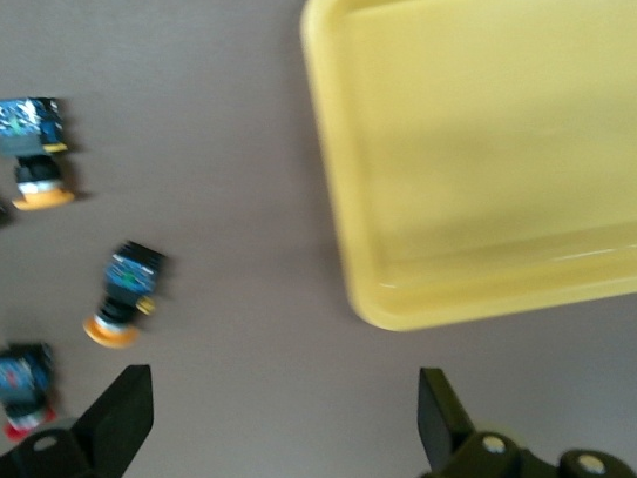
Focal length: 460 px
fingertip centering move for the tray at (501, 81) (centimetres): 14 to the right / 14 up
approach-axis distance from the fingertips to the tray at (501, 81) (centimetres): 18
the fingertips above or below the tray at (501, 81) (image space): below
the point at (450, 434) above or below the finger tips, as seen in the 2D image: below
